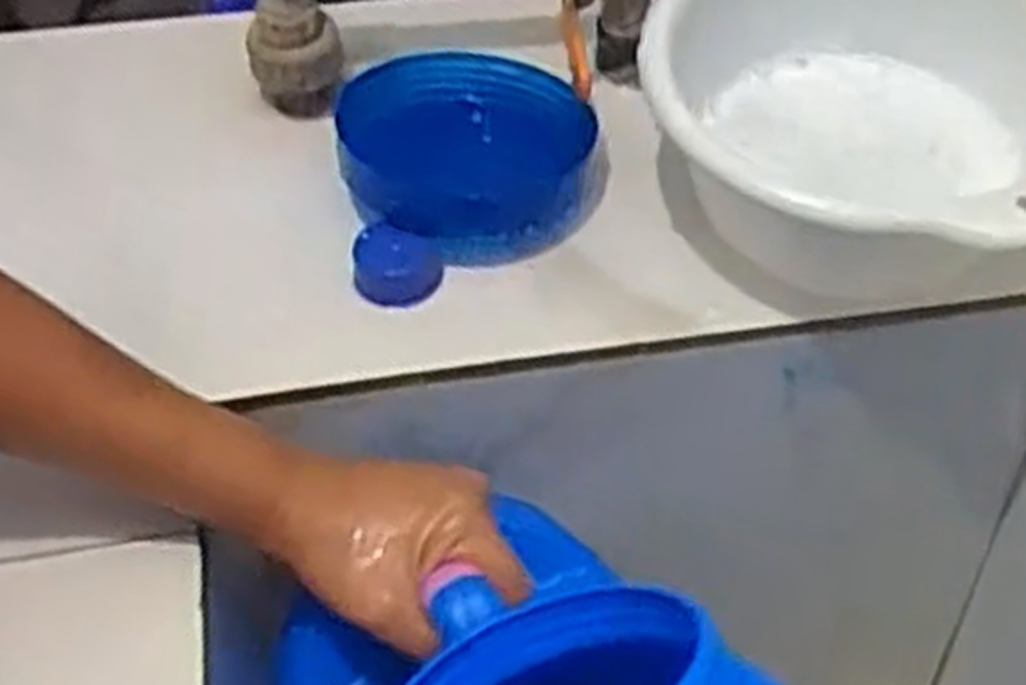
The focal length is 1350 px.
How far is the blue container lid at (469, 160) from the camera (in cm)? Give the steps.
Edge pixels: (337, 161), (607, 163)
Physical size ≈ 13.1 cm
Size in the image = √((607 - 337)² + (163 - 161)²) = 270 px
Depth = focal length × physical size / size in the image = 1350 × 13.1 / 270 = 65.5 cm
